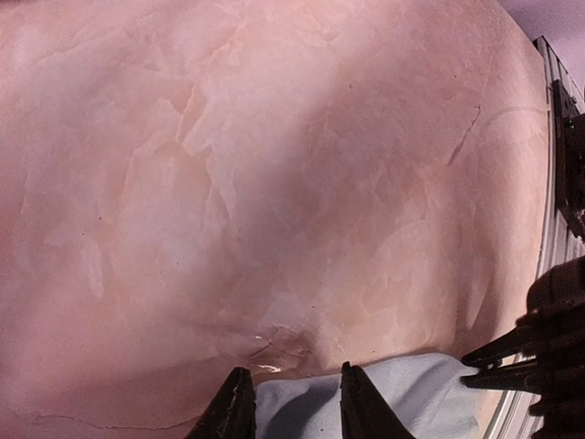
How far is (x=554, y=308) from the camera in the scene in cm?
8.6

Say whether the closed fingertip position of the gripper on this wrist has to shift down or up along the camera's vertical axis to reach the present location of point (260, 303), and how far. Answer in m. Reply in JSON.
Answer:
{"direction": "up", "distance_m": 0.023}

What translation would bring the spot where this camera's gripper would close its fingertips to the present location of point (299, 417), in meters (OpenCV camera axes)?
(0.001, 0.018, 0.004)

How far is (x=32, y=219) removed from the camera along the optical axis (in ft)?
0.262

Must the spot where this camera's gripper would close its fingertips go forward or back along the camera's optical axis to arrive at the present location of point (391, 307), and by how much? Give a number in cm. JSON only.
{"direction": "forward", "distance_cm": 2.9}

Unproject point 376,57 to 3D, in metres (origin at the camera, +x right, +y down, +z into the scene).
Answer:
(0.043, -0.085, 0.149)

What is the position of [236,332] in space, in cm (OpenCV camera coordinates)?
(-1.8, 3.6, 9.9)

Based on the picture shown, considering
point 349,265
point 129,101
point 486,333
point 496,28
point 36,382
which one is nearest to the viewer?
point 36,382

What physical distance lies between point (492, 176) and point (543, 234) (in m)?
0.075

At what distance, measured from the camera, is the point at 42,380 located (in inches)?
2.80

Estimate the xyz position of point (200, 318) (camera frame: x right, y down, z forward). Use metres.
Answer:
(-0.029, 0.031, 0.096)

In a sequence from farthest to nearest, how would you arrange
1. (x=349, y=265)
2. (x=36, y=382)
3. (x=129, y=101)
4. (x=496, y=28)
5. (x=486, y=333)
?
(x=496, y=28) > (x=486, y=333) > (x=349, y=265) > (x=129, y=101) > (x=36, y=382)

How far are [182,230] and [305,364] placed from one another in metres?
0.062

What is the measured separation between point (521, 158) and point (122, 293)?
251 millimetres

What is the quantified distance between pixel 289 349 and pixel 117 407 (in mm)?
61

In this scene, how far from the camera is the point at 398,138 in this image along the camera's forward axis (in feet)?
0.468

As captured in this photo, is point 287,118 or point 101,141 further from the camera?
point 287,118

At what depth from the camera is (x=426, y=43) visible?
173mm

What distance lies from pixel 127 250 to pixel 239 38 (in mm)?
96

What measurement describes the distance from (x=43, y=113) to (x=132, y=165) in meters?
0.042

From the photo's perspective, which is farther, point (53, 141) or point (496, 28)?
point (496, 28)

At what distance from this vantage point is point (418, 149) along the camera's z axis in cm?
14.6

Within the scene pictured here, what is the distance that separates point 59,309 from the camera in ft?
0.259

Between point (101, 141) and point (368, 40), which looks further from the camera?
point (368, 40)

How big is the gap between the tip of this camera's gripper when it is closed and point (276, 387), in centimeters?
1.0

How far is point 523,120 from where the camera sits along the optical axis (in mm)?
208

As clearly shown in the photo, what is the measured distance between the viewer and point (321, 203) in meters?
0.120
